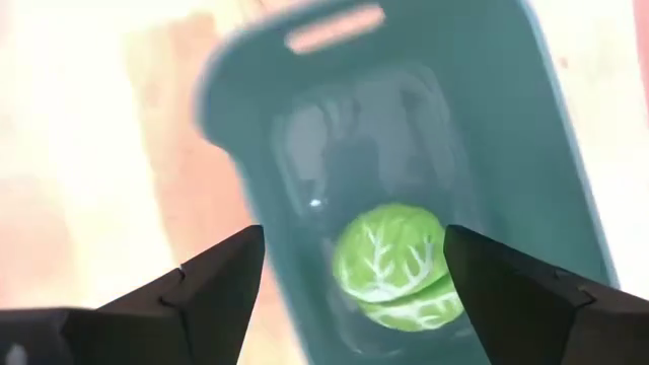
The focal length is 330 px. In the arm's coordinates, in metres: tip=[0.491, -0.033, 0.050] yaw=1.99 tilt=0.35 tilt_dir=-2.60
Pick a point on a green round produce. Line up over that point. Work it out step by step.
Green round produce: at (388, 254)
Spot straight below the gripper: (355, 233)
Gap right in the picture ≈ 0.012 m
Gap up in the picture ≈ -0.007 m
Picture right, in the arm's axes = (cos(yaw), sin(yaw)) = (cos(1.99), sin(1.99)) = (-0.407, 0.913)
Picture up, in the arm's axes = (-sin(yaw), cos(yaw)) = (-0.913, -0.407)
Move = gap right · picture right + gap up · picture up = 0.012 · (-0.407, 0.913) + (-0.007) · (-0.913, -0.407) = (0.002, 0.014) m
Goal = tip + move = (0.491, -0.033) + (0.002, 0.014) = (0.493, -0.019) m
Distance to move = √(0.002² + 0.014²) = 0.014 m
Lined up before moving (within 0.02 m)? 0.014 < 0.02, so yes
